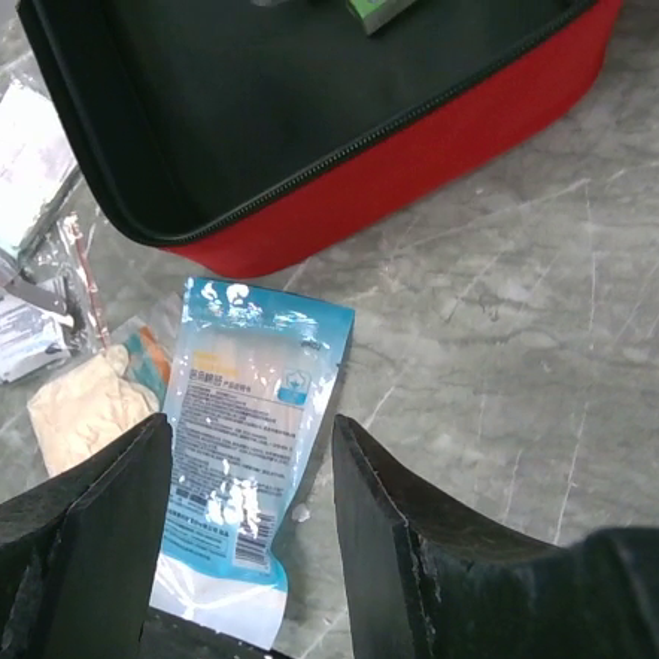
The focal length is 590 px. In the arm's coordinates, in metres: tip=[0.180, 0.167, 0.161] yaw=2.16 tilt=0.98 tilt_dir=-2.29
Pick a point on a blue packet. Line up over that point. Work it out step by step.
Blue packet: at (257, 357)
Where the gripper would land: (375, 409)
Error right in the image ≈ -0.058 m
Error up in the image ≈ 0.026 m
Image right, in the arm's axes = (cos(yaw), sin(yaw)) = (cos(2.16), sin(2.16)) = (-0.556, 0.831)
Image up, in the arm's axes = (-sin(yaw), cos(yaw)) = (-0.831, -0.556)
Move = error right × image right + error up × image up = -0.058 × (-0.556, 0.831) + 0.026 × (-0.831, -0.556) = (0.011, -0.063) m
Goal = tip + move = (0.180, 0.167) + (0.011, -0.063) = (0.191, 0.104) m
Distance to move = √(0.011² + (-0.063)²) = 0.064 m
Lined up before the move (within 0.02 m)? 0.064 ≥ 0.02, so no
